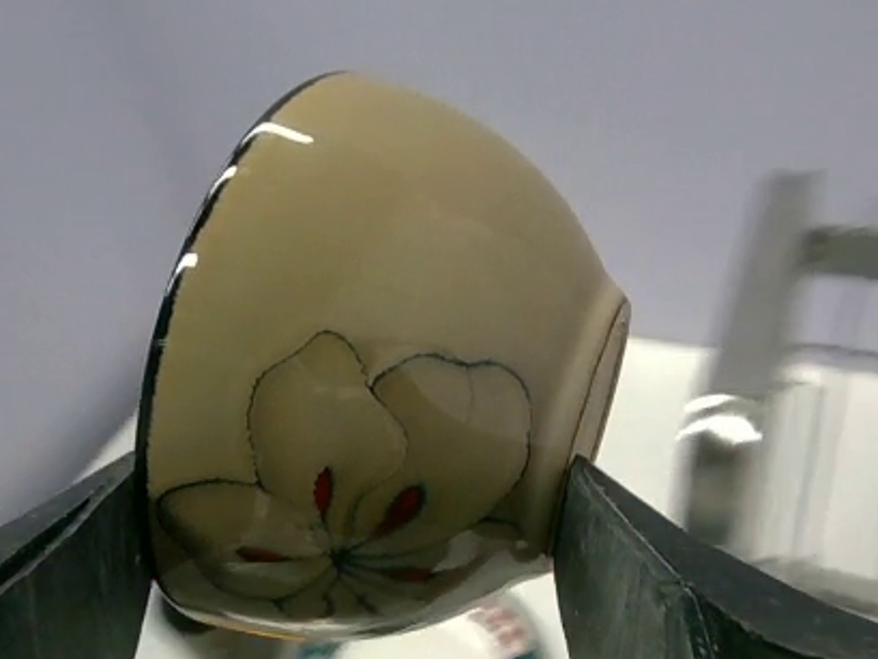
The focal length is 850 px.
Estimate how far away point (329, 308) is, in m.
0.119
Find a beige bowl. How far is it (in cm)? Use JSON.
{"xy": [391, 331], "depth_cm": 12.1}
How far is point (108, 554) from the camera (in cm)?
12.2
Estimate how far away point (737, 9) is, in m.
0.650
